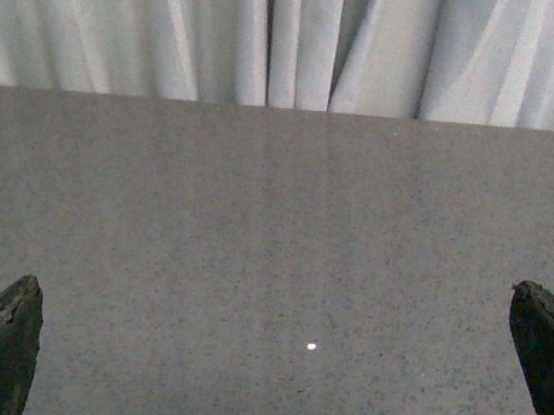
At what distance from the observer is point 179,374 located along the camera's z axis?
0.361 meters

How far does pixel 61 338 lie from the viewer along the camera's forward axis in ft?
1.246

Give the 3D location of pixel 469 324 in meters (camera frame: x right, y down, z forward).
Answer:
(0.131, 0.080, 0.405)

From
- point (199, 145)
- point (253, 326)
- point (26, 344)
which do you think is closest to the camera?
point (26, 344)

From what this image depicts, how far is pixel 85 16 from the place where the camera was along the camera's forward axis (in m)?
0.654

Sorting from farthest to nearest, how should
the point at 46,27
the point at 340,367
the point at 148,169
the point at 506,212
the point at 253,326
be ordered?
the point at 46,27 → the point at 148,169 → the point at 506,212 → the point at 253,326 → the point at 340,367

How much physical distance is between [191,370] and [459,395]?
0.165 metres

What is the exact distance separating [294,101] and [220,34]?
11.7cm

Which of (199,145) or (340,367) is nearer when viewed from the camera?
(340,367)

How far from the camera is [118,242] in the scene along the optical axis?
1.533ft

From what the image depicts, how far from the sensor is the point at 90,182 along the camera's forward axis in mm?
539

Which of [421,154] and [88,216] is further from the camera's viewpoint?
[421,154]

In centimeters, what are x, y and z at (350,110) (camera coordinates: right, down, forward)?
(8.4, -11.4, 66.1)

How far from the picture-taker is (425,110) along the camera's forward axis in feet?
2.119

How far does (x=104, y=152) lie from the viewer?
1.923 ft

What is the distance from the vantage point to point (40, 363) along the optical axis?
0.363 m

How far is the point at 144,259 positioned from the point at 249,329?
11.1 centimetres

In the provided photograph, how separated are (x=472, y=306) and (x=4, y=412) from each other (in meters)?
0.382

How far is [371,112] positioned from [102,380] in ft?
1.453

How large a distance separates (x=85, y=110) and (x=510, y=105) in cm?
48.6

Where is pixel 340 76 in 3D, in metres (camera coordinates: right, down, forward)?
(0.071, -0.149, 0.639)

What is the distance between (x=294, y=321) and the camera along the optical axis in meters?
0.401
